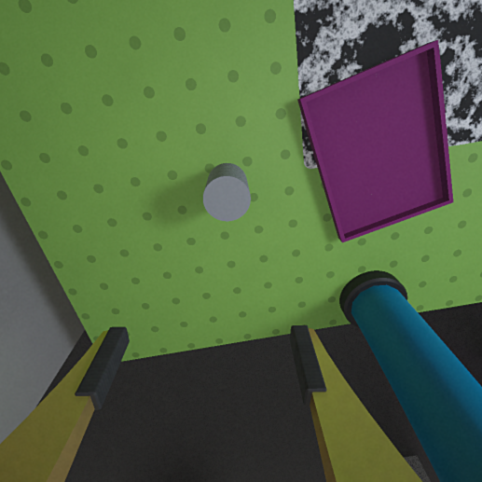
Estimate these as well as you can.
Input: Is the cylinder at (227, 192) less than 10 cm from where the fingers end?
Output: No
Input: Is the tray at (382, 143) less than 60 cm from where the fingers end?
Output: Yes
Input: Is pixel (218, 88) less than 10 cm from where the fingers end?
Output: No
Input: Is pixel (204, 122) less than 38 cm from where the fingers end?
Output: Yes
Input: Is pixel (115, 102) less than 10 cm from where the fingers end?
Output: No
